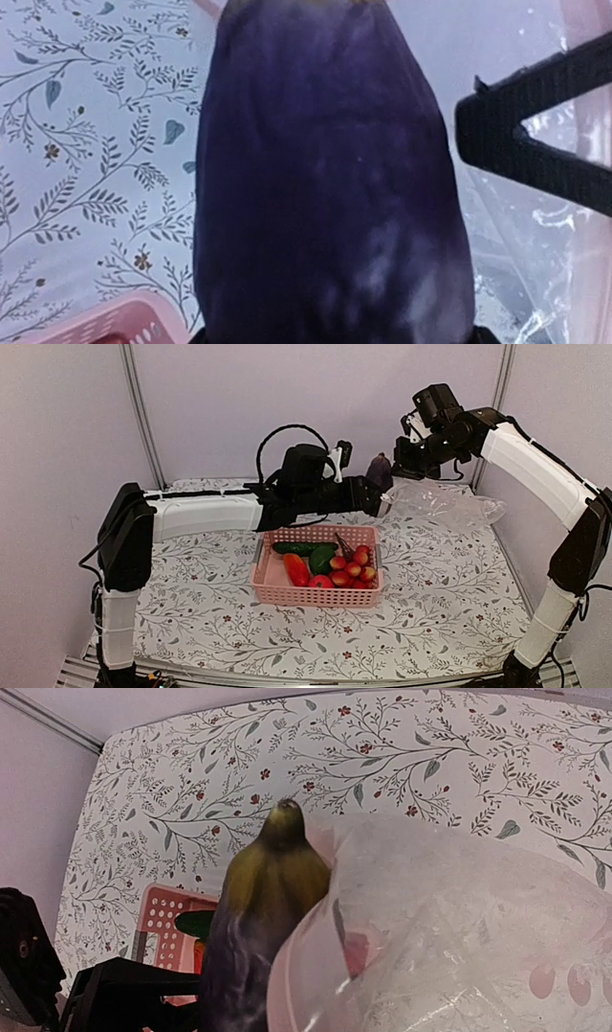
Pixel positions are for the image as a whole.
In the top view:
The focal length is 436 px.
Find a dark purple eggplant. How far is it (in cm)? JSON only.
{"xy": [328, 212], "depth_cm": 7.2}
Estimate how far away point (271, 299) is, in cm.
7.1
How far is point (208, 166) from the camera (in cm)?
8.1
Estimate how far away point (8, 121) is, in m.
0.278
